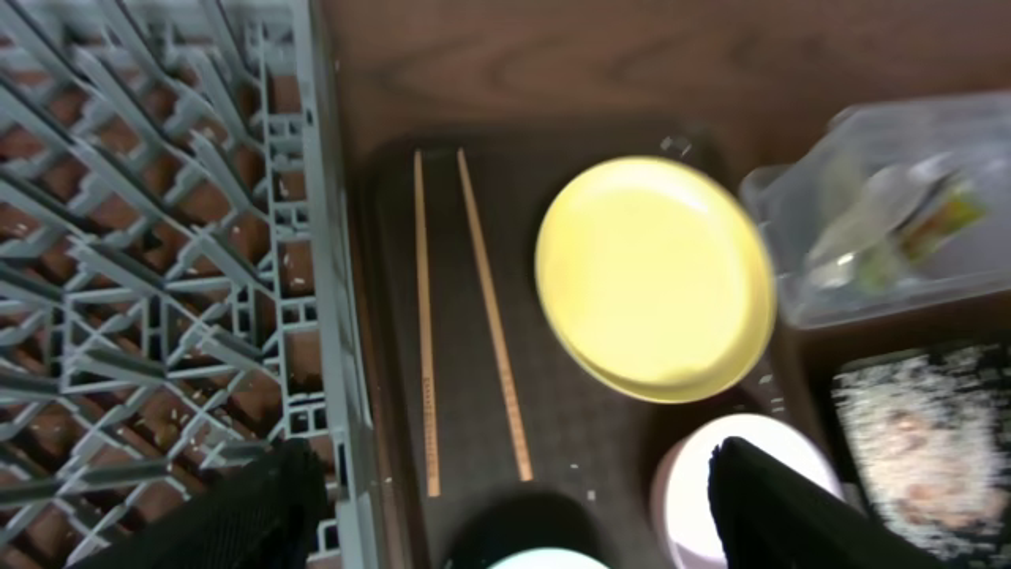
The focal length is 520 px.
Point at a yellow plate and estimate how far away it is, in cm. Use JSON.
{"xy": [654, 274], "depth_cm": 39.0}
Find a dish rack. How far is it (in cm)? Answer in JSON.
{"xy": [174, 174], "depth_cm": 33.3}
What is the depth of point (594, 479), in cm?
33.9
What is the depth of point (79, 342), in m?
0.293
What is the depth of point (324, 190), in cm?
25.9
